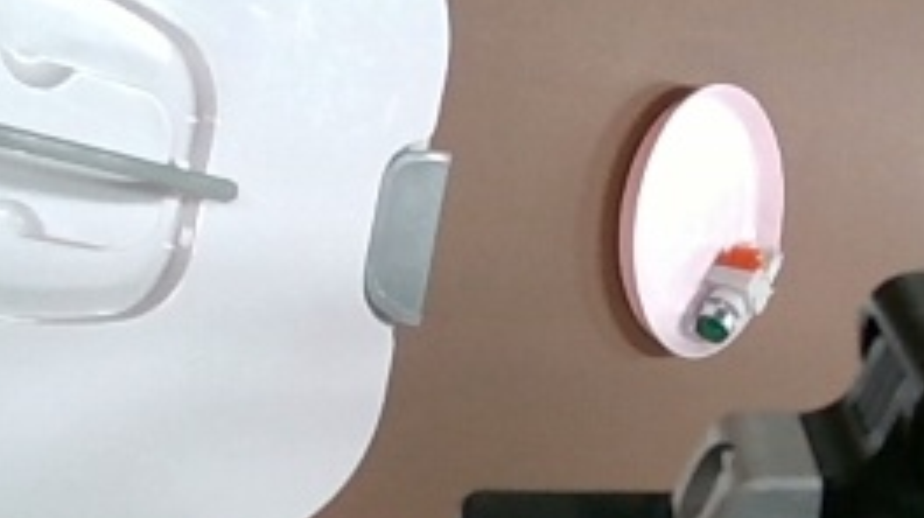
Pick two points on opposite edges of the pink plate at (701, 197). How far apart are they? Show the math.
Physical size ≈ 17.9 cm
Opposite edges: (701, 89), (701, 355)
Apparent size = 355 − 89 = 266 px
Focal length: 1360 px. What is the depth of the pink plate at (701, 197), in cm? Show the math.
Distance from the camera = focal length × physical size / apparent size = 1360 × 17.9 / 266 = 91.5 cm
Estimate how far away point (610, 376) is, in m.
0.877
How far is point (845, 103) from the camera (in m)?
1.067
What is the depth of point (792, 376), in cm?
107.6
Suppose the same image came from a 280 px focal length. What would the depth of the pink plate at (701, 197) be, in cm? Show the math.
Distance from the camera = focal length × physical size / apparent size = 280 × 17.9 / 266 = 18.8 cm
